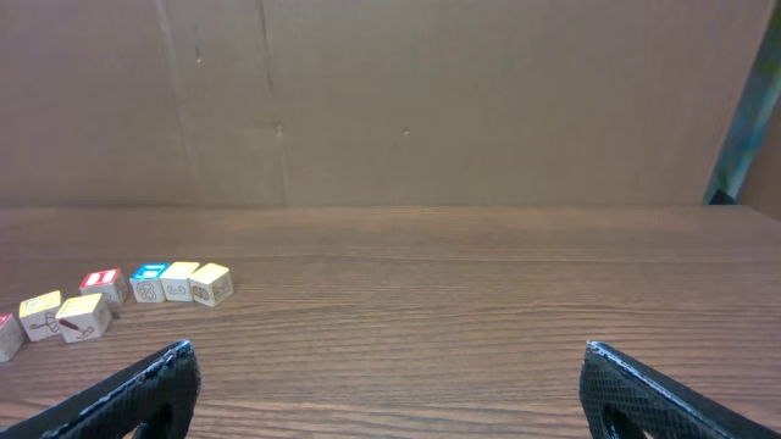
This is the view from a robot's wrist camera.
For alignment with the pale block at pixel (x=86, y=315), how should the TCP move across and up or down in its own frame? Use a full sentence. Aligning the claw with the pale block at pixel (x=86, y=315) in gripper coordinates takes 275 millimetres to the left and 157 millimetres down.
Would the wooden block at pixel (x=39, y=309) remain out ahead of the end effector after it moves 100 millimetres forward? Yes
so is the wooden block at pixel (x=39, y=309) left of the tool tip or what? Yes
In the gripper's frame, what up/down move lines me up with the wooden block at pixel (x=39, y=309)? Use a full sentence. The TCP, moving up or down in gripper coordinates to center on the wooden block at pixel (x=39, y=309), needs to go 154 millimetres down.
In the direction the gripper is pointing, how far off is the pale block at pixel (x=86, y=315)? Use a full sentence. The forward offset of the pale block at pixel (x=86, y=315) from the gripper's fingertips along the gripper's pointing direction is 213 millimetres.
